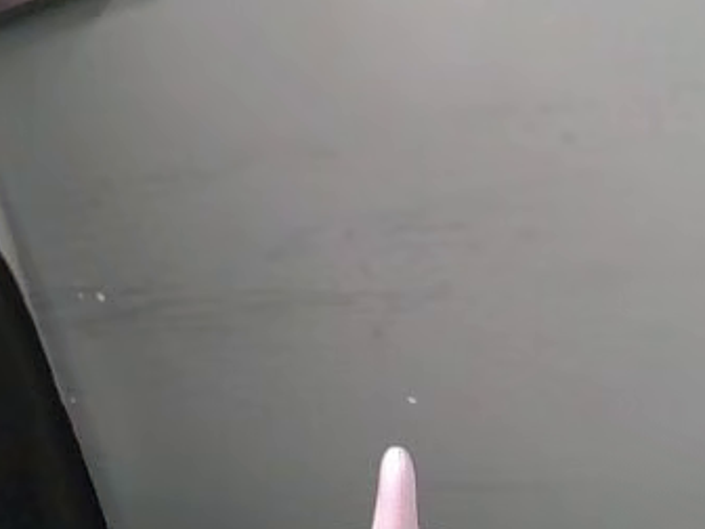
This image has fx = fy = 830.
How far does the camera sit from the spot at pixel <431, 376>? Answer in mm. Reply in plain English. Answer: The spot at pixel <431, 376> sits about 738 millimeters away.
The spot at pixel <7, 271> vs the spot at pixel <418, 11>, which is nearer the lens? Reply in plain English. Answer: The spot at pixel <418, 11>, it seems.
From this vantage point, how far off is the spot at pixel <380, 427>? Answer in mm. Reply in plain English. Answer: Depth: 772 millimeters.
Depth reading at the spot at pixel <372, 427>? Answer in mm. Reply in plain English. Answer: I'd say 776 millimeters.
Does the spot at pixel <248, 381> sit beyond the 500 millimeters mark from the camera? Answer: yes
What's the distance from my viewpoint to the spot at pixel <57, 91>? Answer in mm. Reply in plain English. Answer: Estimated at 805 millimeters.
